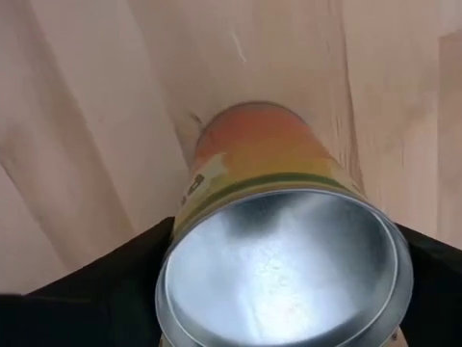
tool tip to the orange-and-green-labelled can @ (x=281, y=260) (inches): 0.9
